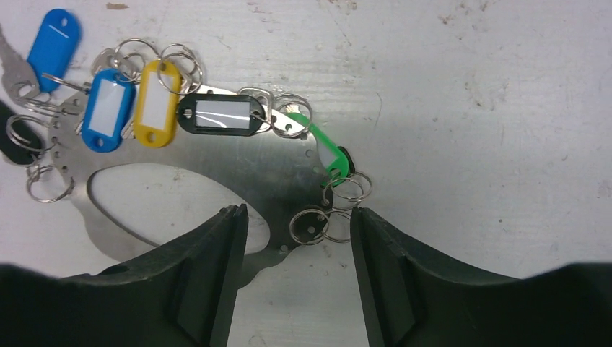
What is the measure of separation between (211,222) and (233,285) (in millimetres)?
29

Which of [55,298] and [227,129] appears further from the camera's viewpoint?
[227,129]

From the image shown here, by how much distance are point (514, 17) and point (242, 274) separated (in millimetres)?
206

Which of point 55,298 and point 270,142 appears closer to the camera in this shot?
point 55,298

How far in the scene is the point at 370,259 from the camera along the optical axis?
10.8 cm

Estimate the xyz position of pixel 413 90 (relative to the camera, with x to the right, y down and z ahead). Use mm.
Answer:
(59, -45, 169)

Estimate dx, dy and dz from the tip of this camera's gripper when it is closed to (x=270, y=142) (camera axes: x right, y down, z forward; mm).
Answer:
(-16, -36, 29)

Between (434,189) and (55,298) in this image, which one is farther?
(434,189)

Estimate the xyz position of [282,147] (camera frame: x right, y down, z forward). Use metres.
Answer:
(-0.012, -0.014, 0.178)

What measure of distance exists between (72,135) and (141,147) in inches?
1.71

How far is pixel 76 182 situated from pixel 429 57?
8.59 inches

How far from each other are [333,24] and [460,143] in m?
0.095

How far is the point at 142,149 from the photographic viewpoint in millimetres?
184

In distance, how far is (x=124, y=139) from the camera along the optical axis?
0.603 feet

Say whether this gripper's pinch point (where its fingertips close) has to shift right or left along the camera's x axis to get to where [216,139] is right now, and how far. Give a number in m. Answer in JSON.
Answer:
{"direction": "left", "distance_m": 0.047}

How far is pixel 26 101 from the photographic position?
0.605ft

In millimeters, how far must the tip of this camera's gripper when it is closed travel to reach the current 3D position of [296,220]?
34

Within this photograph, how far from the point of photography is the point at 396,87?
0.557 ft

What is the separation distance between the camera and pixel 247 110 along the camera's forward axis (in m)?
0.173

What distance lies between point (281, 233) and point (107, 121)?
0.390ft

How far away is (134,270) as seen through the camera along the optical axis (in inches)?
2.77

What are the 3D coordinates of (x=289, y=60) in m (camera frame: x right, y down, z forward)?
(-0.008, -0.062, 0.171)

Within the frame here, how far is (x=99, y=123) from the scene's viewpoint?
178mm

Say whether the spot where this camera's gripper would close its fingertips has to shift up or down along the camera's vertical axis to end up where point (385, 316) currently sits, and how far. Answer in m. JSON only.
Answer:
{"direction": "down", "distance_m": 0.023}

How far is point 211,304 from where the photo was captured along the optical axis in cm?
9.5
